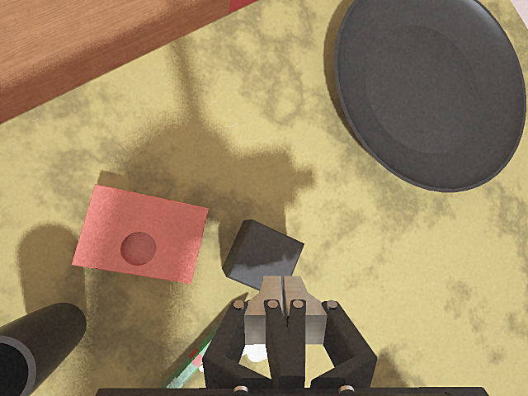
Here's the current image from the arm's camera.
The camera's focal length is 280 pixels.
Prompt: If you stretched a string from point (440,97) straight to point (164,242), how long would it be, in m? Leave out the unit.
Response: 0.28

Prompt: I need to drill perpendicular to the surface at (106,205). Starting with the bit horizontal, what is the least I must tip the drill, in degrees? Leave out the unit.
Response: 90

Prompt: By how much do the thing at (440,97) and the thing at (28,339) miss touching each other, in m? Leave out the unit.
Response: 0.23

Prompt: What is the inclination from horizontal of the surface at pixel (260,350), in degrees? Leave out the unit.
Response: 0

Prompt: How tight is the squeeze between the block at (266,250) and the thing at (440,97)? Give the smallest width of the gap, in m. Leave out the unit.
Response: 0.09

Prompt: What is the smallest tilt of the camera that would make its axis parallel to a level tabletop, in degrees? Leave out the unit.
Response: 76

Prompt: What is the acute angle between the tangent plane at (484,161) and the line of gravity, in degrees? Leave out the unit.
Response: 66

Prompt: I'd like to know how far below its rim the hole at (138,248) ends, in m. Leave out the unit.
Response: 0.01

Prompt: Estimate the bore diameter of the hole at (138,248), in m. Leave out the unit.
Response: 0.02

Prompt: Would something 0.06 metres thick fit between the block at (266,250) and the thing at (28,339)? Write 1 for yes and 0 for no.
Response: 1

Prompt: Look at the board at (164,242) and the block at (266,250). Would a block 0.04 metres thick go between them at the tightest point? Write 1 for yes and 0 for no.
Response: 0

